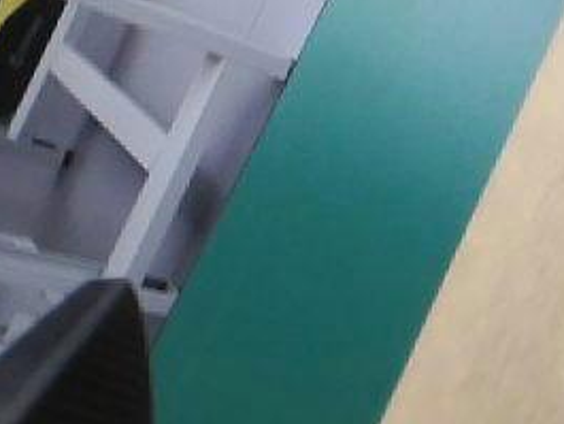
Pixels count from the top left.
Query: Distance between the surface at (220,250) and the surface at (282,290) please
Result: 73 millimetres.
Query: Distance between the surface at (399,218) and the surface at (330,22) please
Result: 145 millimetres.
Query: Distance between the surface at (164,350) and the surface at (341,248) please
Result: 159 millimetres.
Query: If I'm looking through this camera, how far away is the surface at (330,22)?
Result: 589 millimetres.
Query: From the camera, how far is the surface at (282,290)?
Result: 561 millimetres.
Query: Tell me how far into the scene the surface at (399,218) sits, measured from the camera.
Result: 499 millimetres.
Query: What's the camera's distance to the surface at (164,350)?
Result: 641 millimetres.
